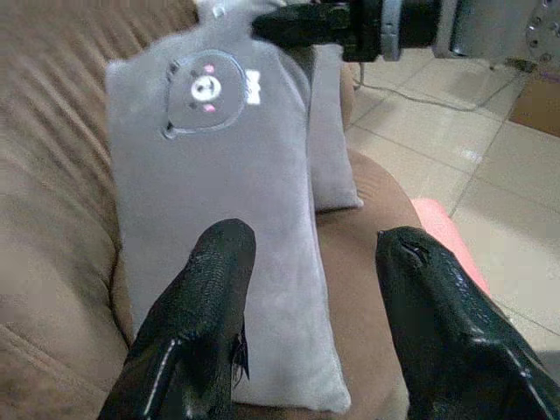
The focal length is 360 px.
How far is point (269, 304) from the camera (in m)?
0.343
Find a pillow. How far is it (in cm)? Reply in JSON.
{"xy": [208, 108], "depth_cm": 30.1}
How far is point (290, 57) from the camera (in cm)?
29.7
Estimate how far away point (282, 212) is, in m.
0.321
